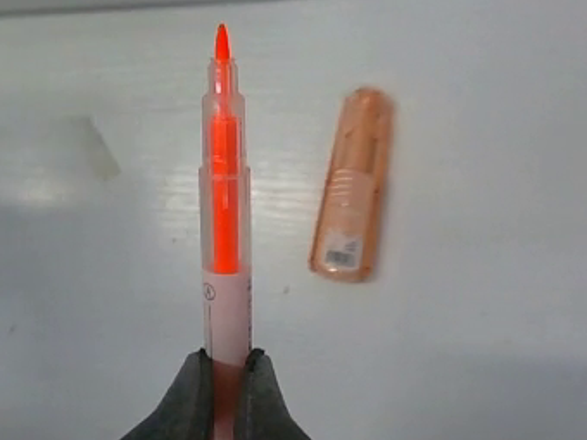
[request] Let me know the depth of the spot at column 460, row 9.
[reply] It's 307 millimeters away.
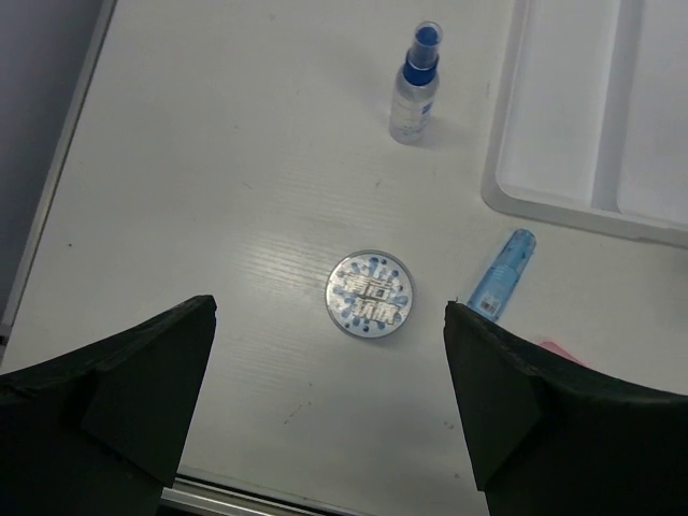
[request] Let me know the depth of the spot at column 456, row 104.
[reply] It's 382 millimeters away.
